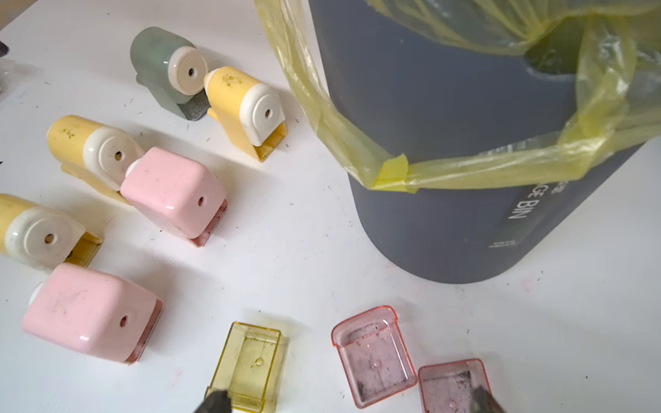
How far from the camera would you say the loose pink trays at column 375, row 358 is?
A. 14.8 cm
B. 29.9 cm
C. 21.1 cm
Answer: B
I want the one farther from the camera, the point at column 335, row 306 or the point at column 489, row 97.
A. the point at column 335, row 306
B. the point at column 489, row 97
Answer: A
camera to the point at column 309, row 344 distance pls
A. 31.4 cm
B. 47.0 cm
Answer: A
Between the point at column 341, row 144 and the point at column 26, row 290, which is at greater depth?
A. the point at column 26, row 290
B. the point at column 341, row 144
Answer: A
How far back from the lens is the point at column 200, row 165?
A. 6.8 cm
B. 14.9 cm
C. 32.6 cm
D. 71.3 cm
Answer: C
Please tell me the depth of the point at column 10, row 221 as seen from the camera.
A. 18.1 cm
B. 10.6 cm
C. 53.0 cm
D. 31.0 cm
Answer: D
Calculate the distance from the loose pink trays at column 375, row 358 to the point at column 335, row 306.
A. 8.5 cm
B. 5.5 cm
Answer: B
